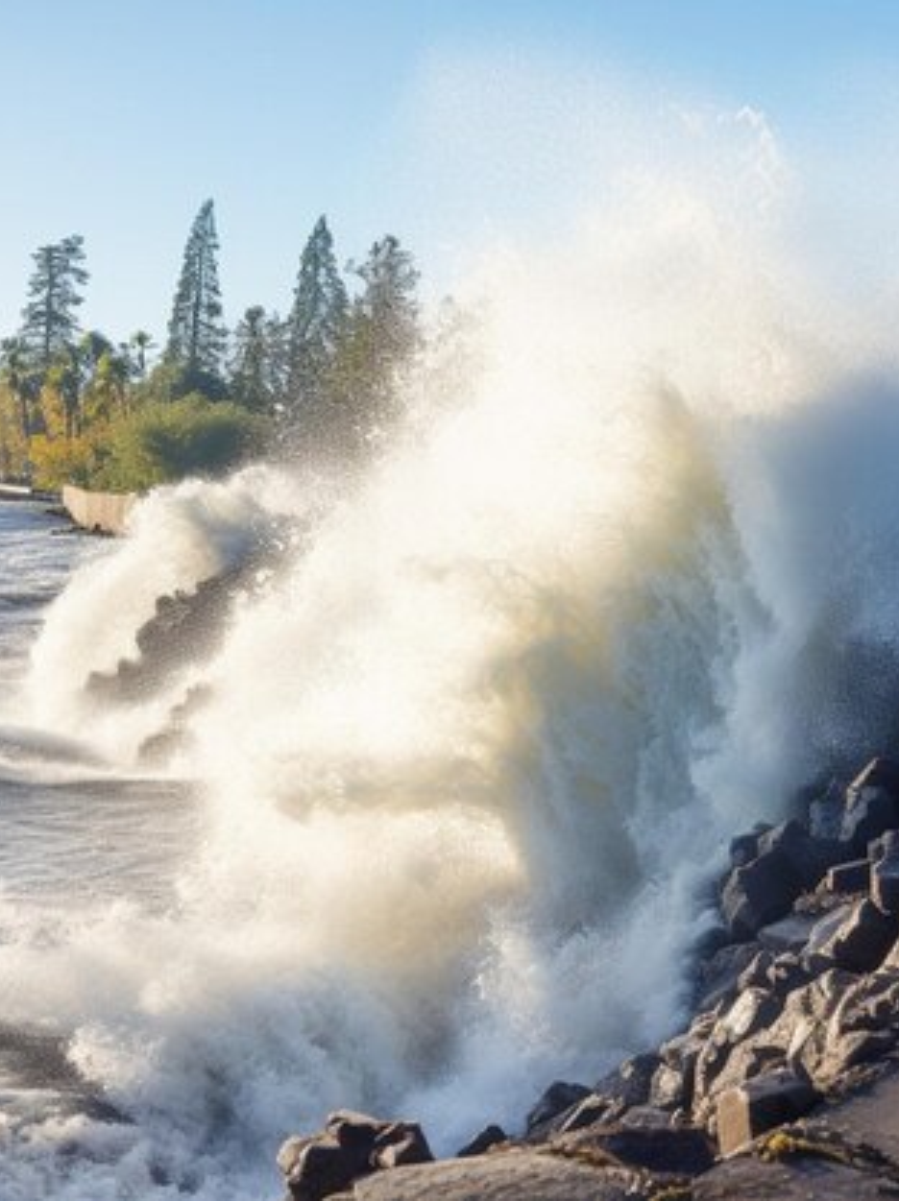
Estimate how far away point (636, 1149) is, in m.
4.56
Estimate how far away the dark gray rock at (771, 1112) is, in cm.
478.5
